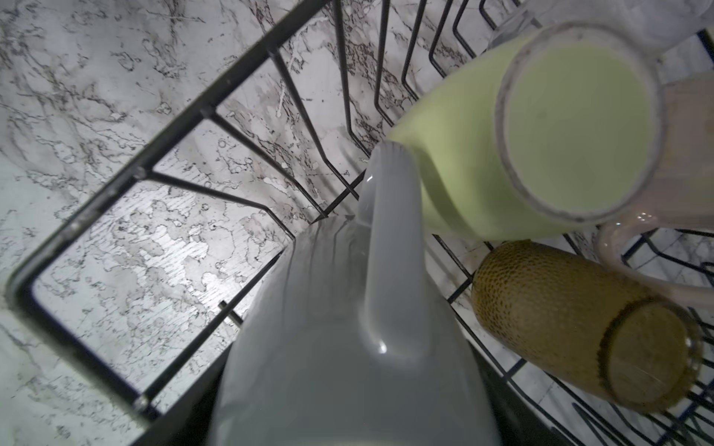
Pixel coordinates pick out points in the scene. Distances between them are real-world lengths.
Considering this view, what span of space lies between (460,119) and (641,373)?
13.2cm

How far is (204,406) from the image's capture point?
67mm

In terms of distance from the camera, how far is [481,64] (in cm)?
8.6

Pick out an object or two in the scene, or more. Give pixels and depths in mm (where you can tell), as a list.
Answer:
- dish rack [205,110]: 74 mm
- grey mug [348,328]

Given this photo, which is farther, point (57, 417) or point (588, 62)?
point (57, 417)

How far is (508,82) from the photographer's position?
7.3 centimetres

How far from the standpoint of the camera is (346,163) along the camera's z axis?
0.196 meters

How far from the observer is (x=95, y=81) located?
6.94 inches

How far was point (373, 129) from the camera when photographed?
0.646 feet

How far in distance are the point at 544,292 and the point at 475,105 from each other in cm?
11.3

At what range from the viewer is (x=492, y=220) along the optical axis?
0.089 m

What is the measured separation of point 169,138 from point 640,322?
192 mm

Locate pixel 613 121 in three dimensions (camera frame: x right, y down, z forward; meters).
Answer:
(0.082, -0.027, 0.076)

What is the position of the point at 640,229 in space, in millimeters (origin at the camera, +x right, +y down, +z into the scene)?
(188, 9, 159)

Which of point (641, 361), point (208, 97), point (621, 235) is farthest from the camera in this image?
point (621, 235)

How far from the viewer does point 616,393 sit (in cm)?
10.8

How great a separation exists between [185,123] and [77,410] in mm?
254

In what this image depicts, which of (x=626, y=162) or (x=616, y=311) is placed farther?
(x=616, y=311)
